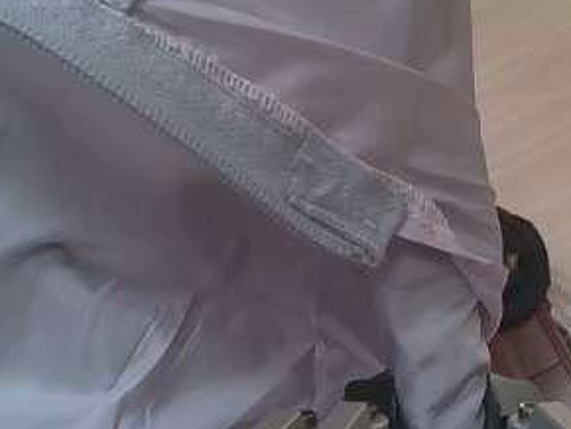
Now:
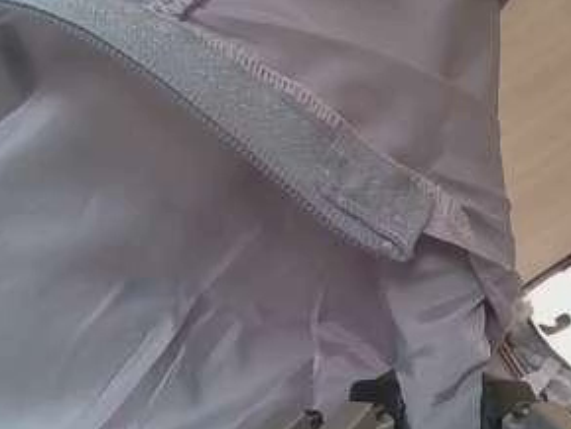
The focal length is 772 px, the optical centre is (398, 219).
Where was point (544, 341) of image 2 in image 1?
out of view
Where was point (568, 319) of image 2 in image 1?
out of view
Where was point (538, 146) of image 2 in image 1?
out of view
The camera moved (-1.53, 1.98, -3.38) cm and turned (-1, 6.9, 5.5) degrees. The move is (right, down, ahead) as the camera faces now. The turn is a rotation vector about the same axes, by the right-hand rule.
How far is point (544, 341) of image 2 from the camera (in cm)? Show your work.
Match in image 1: out of view, so can't triangulate
Depth ≈ 327.6 cm
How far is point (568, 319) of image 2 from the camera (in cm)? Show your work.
Match in image 1: out of view, so can't triangulate
Depth ≈ 358.7 cm
